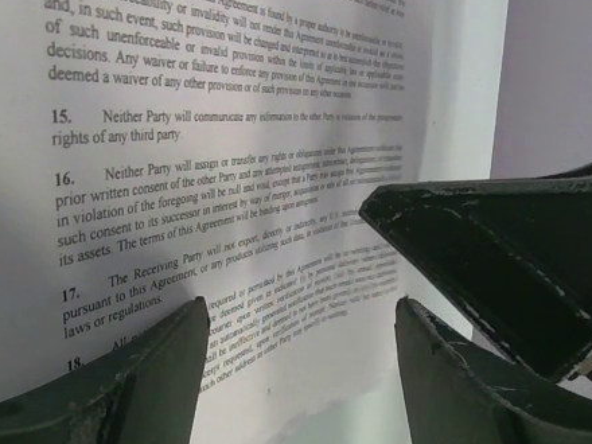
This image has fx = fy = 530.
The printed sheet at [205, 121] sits 14.9 centimetres from the camera.
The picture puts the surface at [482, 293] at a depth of 16.1 centimetres.
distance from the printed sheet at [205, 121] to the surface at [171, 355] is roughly 6.6 centimetres
